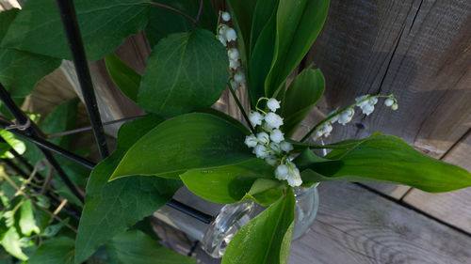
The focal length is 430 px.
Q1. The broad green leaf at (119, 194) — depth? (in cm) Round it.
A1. I'd estimate 38 centimetres.

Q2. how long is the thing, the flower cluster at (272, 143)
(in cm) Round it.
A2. Looks like 7 centimetres.

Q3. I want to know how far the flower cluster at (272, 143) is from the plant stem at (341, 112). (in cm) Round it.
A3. Best guess: 7 centimetres.

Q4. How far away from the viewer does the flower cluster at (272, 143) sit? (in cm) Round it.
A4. 34 centimetres or so.

